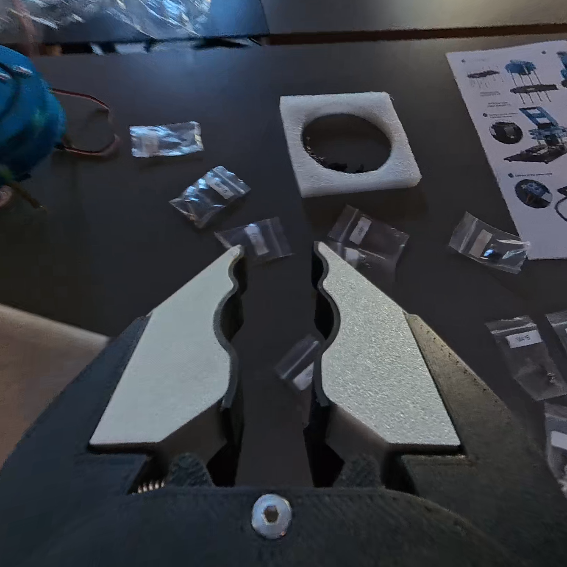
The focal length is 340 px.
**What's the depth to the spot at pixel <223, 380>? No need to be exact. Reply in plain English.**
Its depth is about 8 cm.

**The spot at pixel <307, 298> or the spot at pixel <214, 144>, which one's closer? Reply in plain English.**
Should be the spot at pixel <307, 298>.

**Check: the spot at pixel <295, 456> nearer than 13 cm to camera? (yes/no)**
No

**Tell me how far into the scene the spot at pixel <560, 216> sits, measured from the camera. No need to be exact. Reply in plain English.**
Estimated at 33 cm.

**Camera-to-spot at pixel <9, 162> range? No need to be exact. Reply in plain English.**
About 24 cm.

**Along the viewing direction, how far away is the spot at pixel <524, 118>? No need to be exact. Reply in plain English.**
That's 38 cm.

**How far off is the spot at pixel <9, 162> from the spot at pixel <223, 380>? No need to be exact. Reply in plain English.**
26 cm

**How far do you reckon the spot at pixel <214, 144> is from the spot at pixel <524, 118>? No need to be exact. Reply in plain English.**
Roughly 34 cm.

